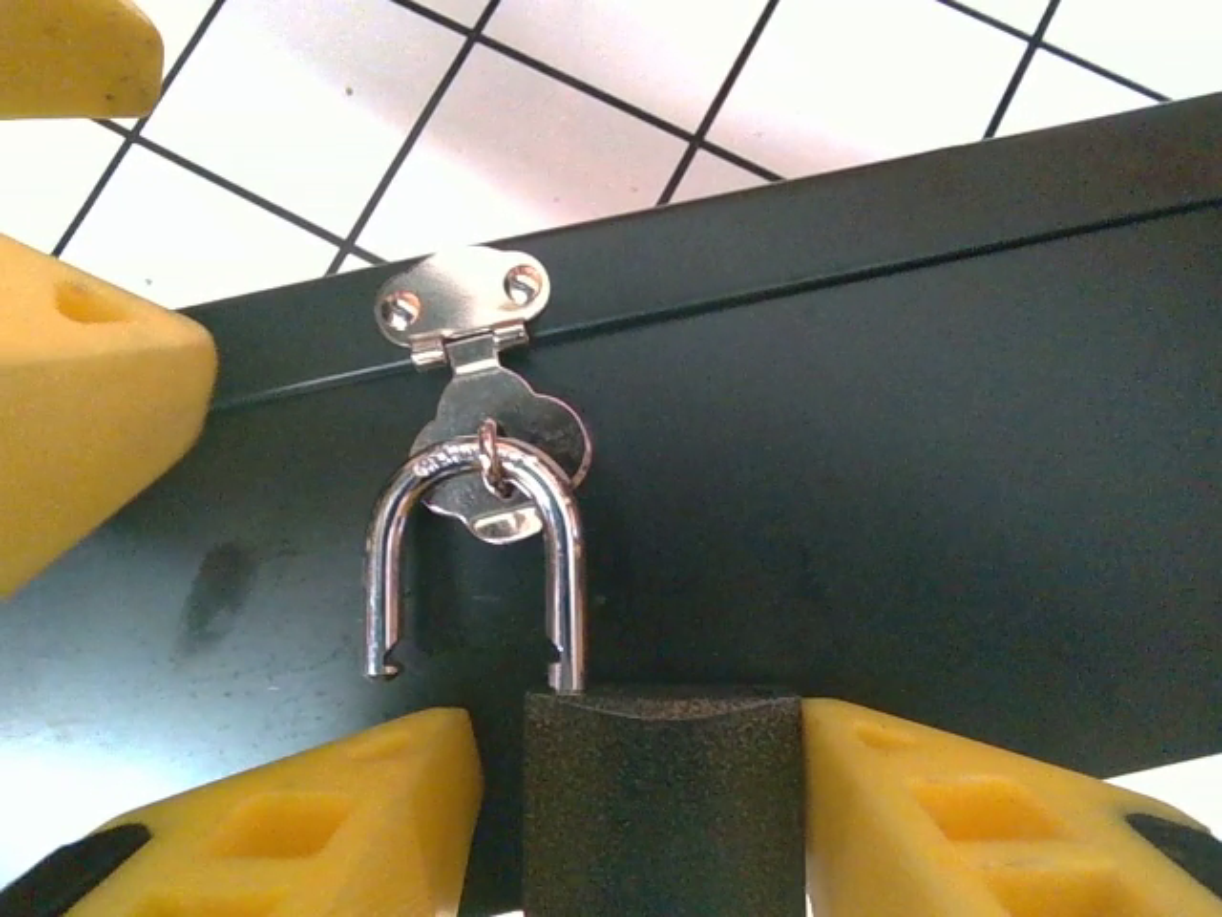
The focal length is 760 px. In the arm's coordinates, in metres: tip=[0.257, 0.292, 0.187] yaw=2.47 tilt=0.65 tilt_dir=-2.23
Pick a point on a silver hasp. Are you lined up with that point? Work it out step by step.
Silver hasp: at (464, 306)
Where the gripper would land if lowered straight down: (627, 745)
Error right in the picture: about -0.026 m
Error up in the picture: about 0.066 m
Picture right, in the arm's axes = (cos(yaw), sin(yaw)) = (cos(2.47), sin(2.47)) = (-0.783, 0.622)
Picture up, in the arm's axes = (-sin(yaw), cos(yaw)) = (-0.622, -0.783)
Move = error right * picture right + error up * picture up = -0.026 * (-0.783, 0.622) + 0.066 * (-0.622, -0.783) = (-0.021, -0.068) m
New position = tip + move = (0.257, 0.292) + (-0.021, -0.068) = (0.236, 0.224) m
Length of the move = sqrt((-0.021)^2 + (-0.068)^2) = 0.071 m
Lined up (within 0.02 m)? 0.071 >= 0.02, so no
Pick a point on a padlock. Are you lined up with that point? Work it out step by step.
Padlock: at (661, 803)
Where the gripper would land if lowered straight down: (627, 745)
Error right in the picture: about 0.004 m
Error up in the picture: about -0.006 m
Picture right, in the arm's axes = (cos(yaw), sin(yaw)) = (cos(2.47), sin(2.47)) = (-0.783, 0.622)
Picture up, in the arm's axes = (-sin(yaw), cos(yaw)) = (-0.622, -0.783)
Move = error right * picture right + error up * picture up = 0.004 * (-0.783, 0.622) + (-0.006) * (-0.622, -0.783) = (0.001, 0.007) m
New position = tip + move = (0.257, 0.292) + (0.001, 0.007) = (0.258, 0.299) m
Length of the move = sqrt(0.001^2 + 0.007^2) = 0.007 m
Lined up (within 0.02 m)? 0.007 < 0.02, so yes
